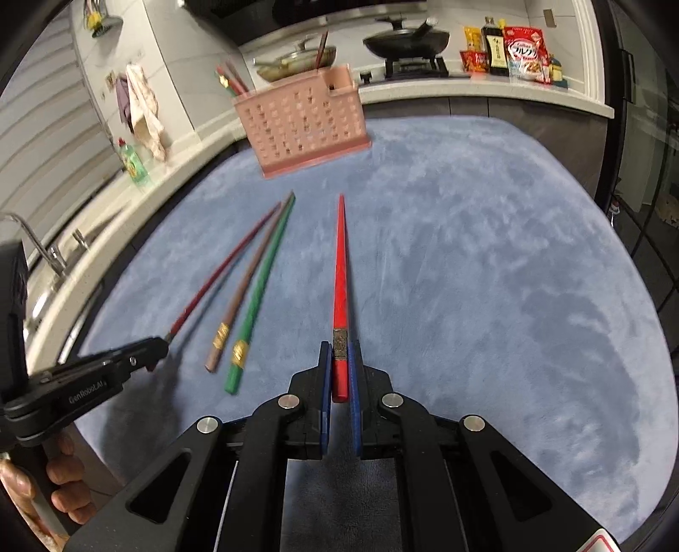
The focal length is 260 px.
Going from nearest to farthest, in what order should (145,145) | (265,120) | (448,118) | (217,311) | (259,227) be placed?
(217,311) → (259,227) → (265,120) → (448,118) → (145,145)

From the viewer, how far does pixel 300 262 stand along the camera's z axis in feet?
0.748

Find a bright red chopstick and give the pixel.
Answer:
(340, 272)

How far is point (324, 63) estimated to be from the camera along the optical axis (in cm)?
70.5

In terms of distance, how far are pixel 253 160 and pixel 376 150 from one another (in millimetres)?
278

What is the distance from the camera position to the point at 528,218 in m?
0.196

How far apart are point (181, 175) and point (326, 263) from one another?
21.67 inches

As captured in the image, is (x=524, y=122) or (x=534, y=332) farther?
(x=524, y=122)

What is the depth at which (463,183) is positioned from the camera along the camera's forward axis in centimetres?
25.3

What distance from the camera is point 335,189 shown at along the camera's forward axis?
0.992 ft

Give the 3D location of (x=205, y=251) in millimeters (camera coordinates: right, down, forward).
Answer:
(-165, -41, 287)

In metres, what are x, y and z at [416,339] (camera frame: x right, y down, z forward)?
(0.046, 0.033, 0.156)

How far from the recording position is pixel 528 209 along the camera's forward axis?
204 millimetres

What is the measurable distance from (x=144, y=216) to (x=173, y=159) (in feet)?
1.590

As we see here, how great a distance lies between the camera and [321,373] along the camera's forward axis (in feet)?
0.301

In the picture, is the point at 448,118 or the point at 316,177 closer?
the point at 316,177

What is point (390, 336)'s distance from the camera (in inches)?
6.35

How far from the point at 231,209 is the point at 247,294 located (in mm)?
190
